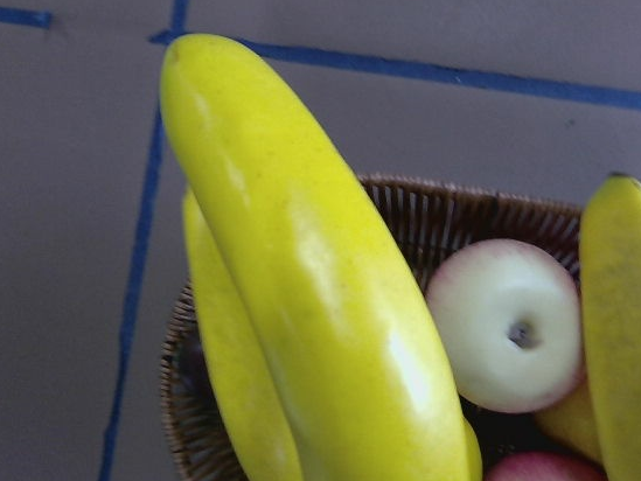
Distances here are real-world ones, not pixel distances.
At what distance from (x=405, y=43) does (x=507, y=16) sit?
0.059 meters

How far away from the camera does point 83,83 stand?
356 millimetres

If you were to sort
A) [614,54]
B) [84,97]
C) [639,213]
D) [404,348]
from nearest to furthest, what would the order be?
1. [404,348]
2. [639,213]
3. [614,54]
4. [84,97]

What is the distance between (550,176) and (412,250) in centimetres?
8.9

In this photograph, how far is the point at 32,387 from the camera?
364 millimetres

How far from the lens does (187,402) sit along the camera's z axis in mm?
307

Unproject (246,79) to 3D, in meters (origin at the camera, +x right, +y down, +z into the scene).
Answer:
(-0.018, -0.040, 0.134)

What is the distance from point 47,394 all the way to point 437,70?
325 millimetres

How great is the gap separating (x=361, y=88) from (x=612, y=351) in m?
0.199

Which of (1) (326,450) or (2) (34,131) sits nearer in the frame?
(1) (326,450)

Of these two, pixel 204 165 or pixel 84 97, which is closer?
pixel 204 165

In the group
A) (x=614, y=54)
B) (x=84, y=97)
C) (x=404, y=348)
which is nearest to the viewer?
(x=404, y=348)

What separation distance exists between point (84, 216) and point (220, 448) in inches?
6.80

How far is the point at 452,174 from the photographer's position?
1.040 feet

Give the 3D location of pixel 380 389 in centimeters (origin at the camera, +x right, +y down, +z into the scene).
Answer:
(1.2, 3.0, 10.7)

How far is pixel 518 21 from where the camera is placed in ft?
1.016

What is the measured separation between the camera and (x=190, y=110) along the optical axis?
132mm

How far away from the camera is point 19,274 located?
1.198 ft

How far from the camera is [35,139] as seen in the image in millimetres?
362

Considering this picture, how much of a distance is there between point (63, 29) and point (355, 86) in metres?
0.197

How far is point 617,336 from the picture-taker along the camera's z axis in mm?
214

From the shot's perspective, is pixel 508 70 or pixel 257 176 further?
pixel 508 70

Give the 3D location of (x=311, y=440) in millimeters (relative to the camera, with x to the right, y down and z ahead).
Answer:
(-2, 42, 114)
